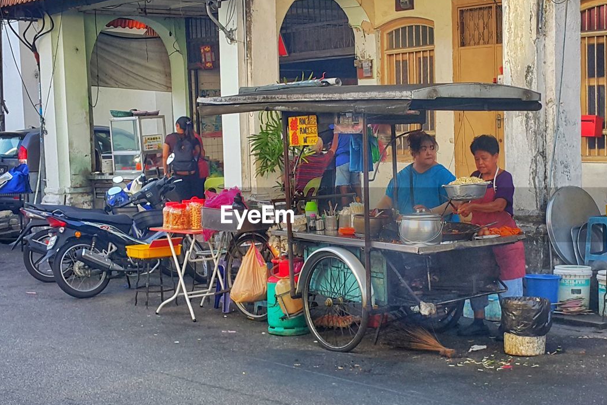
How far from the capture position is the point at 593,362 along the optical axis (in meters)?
6.47

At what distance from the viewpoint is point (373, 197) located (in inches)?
537

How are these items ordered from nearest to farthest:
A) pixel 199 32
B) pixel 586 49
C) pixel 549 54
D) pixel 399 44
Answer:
1. pixel 549 54
2. pixel 586 49
3. pixel 399 44
4. pixel 199 32

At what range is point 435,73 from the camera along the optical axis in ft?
43.5

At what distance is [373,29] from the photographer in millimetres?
13925

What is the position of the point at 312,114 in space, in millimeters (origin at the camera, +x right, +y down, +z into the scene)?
(83, -788, 7695)

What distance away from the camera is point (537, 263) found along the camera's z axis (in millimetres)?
8766

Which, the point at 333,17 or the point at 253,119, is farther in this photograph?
the point at 333,17

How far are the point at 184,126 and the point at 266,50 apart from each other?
6.26ft

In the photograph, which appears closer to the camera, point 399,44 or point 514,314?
point 514,314

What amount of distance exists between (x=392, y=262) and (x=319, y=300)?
1406 millimetres

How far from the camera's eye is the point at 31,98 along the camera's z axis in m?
19.3

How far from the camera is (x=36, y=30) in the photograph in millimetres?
16074

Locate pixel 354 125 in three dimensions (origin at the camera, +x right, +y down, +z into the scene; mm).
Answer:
(409, -618, 6950)

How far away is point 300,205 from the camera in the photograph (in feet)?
26.4

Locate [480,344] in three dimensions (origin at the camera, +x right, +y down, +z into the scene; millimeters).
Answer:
(1477, 1178, 7145)

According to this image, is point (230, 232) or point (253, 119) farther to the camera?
point (253, 119)

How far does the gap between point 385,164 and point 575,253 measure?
5.66 m

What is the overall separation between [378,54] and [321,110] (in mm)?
7242

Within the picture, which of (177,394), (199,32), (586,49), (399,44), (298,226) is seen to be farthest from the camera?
(199,32)

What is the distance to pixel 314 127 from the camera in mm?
7720

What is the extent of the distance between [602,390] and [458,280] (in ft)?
5.22

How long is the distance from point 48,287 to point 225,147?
10.3 ft
